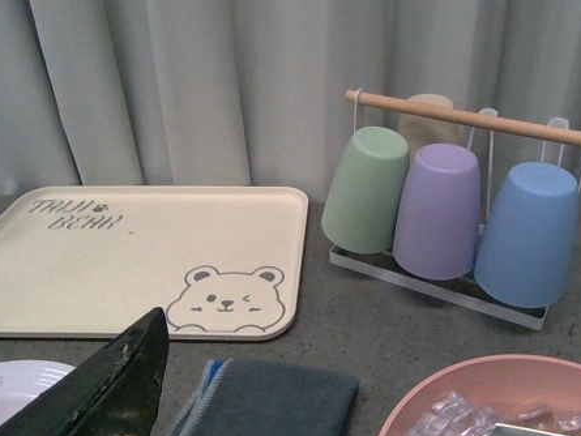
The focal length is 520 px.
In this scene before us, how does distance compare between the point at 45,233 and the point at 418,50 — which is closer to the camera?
the point at 418,50

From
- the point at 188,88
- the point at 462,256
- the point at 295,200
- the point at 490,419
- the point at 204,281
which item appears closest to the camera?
the point at 490,419

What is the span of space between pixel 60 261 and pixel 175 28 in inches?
11.43

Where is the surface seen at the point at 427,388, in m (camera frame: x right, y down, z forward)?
(0.083, 0.103, 0.312)

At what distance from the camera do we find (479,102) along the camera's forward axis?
2.021 ft

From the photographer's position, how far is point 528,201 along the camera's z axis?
384 mm

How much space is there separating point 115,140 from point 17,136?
0.13 meters

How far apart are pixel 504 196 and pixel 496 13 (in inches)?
11.00

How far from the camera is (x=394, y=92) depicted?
63.6 cm

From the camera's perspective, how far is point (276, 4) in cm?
56.9

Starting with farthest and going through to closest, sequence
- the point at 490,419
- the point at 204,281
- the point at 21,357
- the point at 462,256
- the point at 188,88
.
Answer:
the point at 188,88 > the point at 204,281 > the point at 21,357 > the point at 462,256 > the point at 490,419

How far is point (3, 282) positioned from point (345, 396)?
15.75 inches

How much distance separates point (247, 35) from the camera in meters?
0.60

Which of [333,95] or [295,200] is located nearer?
[333,95]

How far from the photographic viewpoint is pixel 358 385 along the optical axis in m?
0.43

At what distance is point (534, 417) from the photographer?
12.49 inches

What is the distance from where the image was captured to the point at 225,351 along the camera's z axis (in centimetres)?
47.6

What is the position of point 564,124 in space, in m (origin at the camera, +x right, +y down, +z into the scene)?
(0.265, -0.090, 0.480)

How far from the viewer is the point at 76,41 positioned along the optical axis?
0.59m

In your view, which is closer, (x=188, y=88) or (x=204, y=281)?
(x=204, y=281)

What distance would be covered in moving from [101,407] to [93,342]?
45.7cm

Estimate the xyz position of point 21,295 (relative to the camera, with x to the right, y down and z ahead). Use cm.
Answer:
(-27.8, 8.0, 56.1)

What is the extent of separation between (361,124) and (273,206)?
0.594 feet
